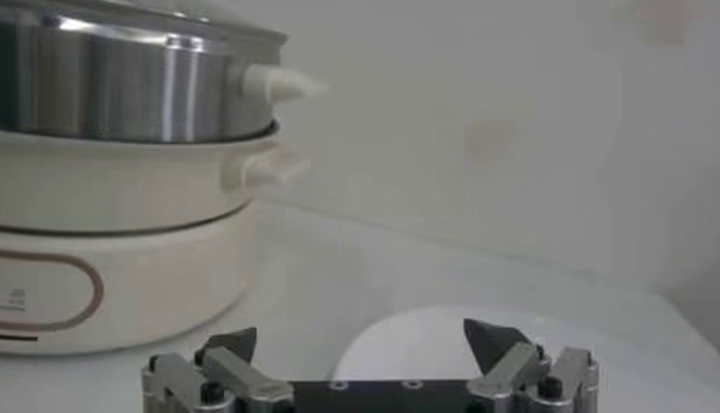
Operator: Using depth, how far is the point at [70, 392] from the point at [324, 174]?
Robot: 420 millimeters
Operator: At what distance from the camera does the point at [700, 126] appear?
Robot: 590 millimeters
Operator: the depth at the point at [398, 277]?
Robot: 543 millimeters
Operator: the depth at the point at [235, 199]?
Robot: 354 millimeters
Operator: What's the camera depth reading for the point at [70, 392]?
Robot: 297 millimeters
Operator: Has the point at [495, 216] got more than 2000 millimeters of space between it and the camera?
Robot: No
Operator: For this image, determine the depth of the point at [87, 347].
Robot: 312 millimeters
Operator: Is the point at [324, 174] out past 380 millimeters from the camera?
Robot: Yes
